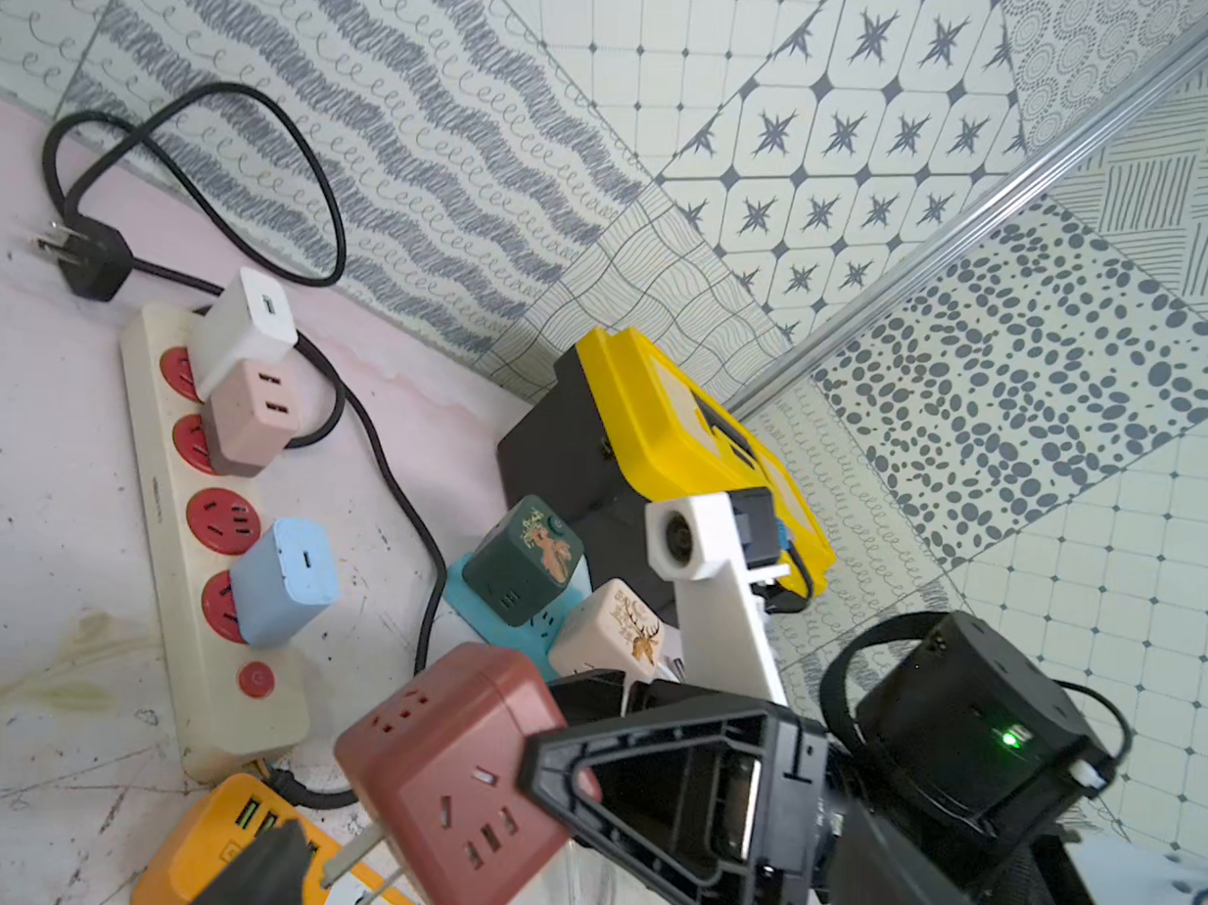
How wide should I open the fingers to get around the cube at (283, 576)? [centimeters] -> 4.8
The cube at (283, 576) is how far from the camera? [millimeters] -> 292
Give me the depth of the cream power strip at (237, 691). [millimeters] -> 296
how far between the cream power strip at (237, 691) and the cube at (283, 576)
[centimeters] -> 5.4
